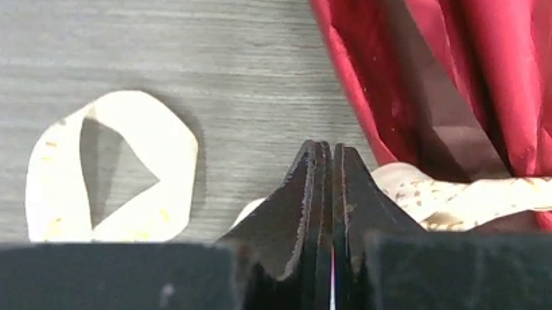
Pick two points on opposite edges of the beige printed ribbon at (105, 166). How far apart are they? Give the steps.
Real size ≈ 8.0 cm
Endpoints: (28, 166), (195, 166)
Size in the image = 195 − 28 = 167 px
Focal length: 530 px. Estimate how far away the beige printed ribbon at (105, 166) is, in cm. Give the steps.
Distance = focal length × real size / size in the image = 530 × 8.0 / 167 = 25.4 cm
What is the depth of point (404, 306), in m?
0.034
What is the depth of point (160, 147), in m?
0.254
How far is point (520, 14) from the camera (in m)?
0.196
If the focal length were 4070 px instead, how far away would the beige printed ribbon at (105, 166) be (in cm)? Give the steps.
Distance = focal length × real size / size in the image = 4070 × 8.0 / 167 = 195.0 cm
